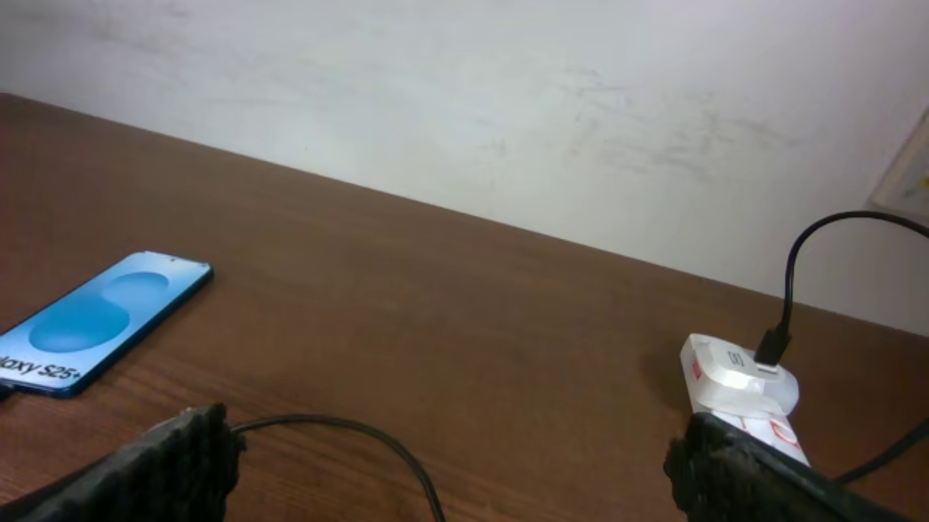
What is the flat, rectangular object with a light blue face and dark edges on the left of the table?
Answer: It is a smartphone lying face up.
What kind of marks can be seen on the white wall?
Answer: Faint grey scuffs and smudges
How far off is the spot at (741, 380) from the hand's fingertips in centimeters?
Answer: 31.3
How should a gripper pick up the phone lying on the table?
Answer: Grip it gently by its side edges, without pressing on the screen or tugging the cable attached to its end.
